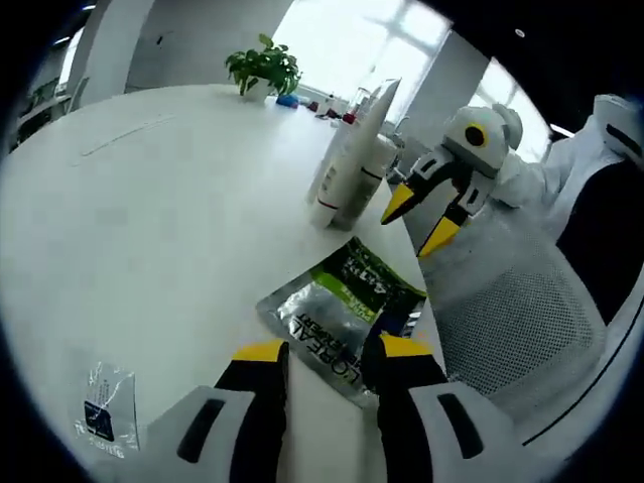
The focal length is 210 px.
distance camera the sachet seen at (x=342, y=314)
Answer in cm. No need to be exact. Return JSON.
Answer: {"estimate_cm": 17}
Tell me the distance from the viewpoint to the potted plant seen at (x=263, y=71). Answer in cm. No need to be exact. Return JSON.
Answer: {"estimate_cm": 69}
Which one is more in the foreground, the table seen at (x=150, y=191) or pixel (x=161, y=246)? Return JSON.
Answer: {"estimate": "pixel (x=161, y=246)"}
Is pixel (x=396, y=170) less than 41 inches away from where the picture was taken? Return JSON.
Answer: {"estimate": false}
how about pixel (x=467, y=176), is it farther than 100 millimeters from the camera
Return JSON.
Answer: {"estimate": true}
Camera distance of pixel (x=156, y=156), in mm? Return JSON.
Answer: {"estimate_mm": 229}
